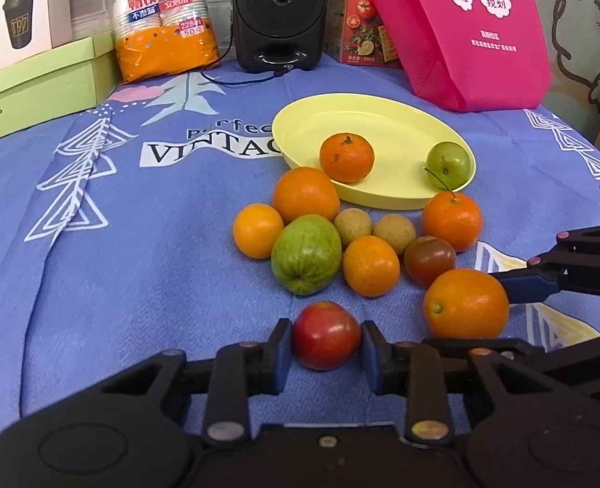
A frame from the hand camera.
(1) Say the depth of the red tomato located at (326,335). Measure in m. Digits only.
Solution: 0.141
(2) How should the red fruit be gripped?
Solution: Gently, to avoid bruising it
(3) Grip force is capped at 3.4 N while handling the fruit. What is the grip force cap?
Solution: The grip force is capped at 3.4 N.
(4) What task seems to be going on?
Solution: A robot seems to be picking up pieces of fruit, perhaps to put them on the plate.
(5) Which is closer: the dark tomato located at (430,260), the tangerine located at (346,157)?
Solution: dark tomato
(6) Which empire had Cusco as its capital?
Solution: Cusco was the capital of the Inca Empire.
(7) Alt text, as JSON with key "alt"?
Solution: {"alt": "Black robot grippers among colourful round fruits on a blue tablecloth, with a yellow plate behind"}
(8) closest to cam between the black speaker located at (280,0) and the small green fruit located at (448,165)?
Solution: small green fruit
(9) Tell me the distance between the camera and the pink bag located at (448,14). Measure in m. Digits only.
Solution: 0.382
